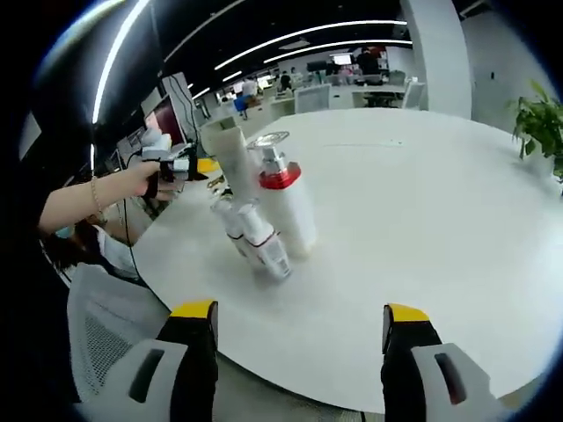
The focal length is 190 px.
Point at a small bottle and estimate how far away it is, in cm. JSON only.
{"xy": [260, 235], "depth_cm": 18.3}
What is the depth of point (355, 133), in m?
0.58
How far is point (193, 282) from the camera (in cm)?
27.6
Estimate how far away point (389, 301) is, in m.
0.18
